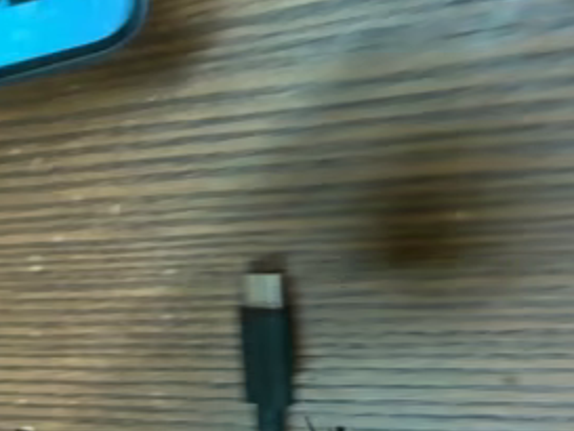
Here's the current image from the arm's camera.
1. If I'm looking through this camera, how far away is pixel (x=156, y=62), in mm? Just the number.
143
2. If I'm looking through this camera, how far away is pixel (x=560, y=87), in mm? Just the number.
132
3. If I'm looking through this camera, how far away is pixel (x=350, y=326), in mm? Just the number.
144
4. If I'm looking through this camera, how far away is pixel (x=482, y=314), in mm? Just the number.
140
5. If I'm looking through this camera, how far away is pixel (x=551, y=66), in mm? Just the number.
132
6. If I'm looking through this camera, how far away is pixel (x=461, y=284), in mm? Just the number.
140
